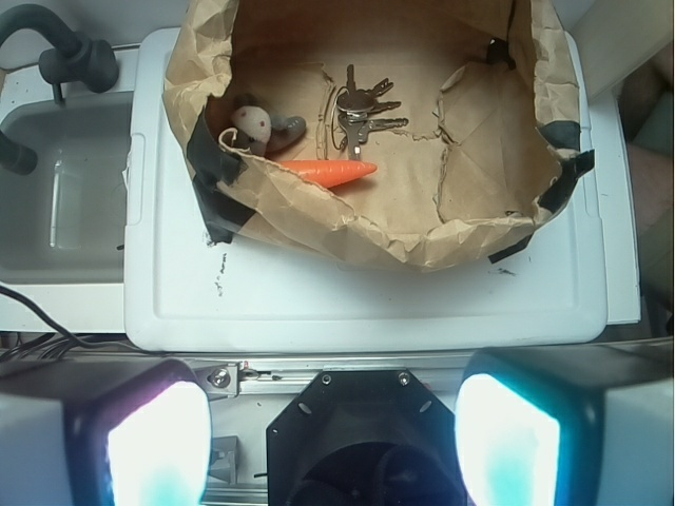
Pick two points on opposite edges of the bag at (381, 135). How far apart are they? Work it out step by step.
Physical span ≈ 22.3 cm
Edges: (175, 135), (579, 135)
Span in pixels = 579 - 175 = 404 px
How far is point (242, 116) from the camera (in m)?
0.253
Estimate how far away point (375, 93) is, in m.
0.299
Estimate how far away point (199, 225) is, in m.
0.292
